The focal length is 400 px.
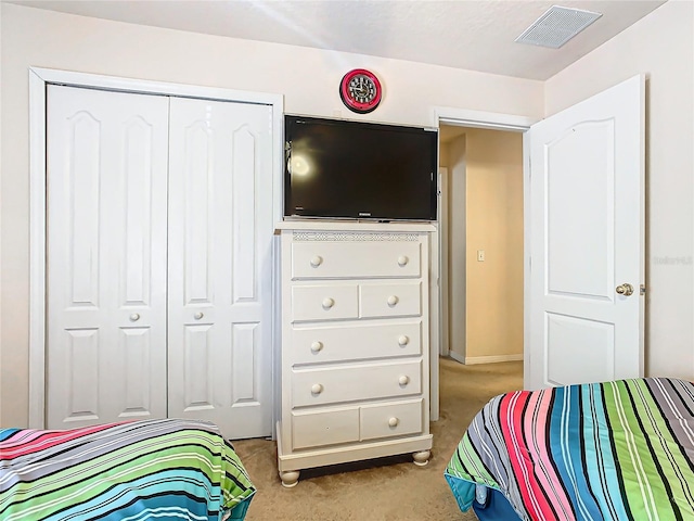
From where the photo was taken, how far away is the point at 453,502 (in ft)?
5.91

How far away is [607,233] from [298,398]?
1930 mm

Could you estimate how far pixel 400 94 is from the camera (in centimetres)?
272

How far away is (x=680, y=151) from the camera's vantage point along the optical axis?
202 centimetres

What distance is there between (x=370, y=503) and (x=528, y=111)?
281 cm

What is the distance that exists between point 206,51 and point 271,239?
1.19m

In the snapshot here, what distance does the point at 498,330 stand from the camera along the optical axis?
14.6 ft

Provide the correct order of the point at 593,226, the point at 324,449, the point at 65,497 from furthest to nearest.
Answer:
the point at 593,226 > the point at 324,449 > the point at 65,497

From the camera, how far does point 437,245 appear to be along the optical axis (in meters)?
2.83

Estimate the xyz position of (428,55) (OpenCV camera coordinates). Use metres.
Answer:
(0.54, -1.36, 2.65)

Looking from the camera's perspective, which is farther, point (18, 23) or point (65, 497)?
point (18, 23)

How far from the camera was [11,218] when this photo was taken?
2127 millimetres

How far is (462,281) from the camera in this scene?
4453mm

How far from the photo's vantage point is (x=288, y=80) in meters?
2.53

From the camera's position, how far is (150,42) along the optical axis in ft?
7.61

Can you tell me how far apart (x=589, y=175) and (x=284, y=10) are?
198 centimetres

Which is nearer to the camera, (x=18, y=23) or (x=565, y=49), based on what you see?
(x=18, y=23)

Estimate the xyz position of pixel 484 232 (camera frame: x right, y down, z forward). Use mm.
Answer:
(1529, -308, 4449)

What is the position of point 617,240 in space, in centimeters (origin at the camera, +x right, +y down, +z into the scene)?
(150, -11, 221)

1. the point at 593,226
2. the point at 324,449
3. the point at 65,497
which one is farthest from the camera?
the point at 593,226

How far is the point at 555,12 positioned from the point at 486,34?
37 centimetres

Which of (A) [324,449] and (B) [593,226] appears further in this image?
(B) [593,226]

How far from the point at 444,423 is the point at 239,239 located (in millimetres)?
1822
